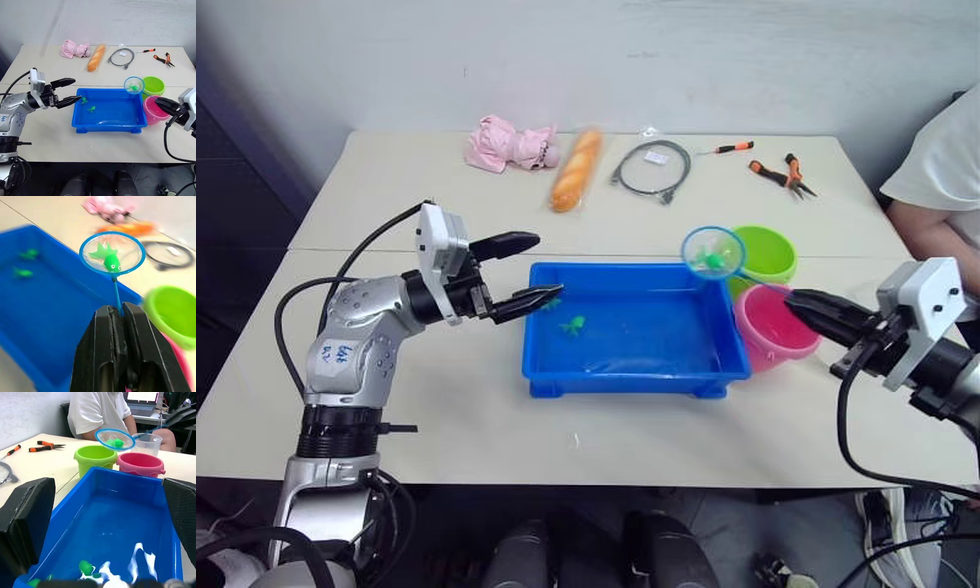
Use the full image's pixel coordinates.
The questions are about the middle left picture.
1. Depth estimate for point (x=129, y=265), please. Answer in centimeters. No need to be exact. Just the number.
17
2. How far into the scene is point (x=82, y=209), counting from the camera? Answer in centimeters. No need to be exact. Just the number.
65
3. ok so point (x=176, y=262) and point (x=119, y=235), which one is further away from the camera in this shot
point (x=176, y=262)
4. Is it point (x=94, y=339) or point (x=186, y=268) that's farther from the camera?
point (x=186, y=268)
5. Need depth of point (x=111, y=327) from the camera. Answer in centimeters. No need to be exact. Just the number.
7
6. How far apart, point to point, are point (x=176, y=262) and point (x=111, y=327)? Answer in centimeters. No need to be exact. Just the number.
51
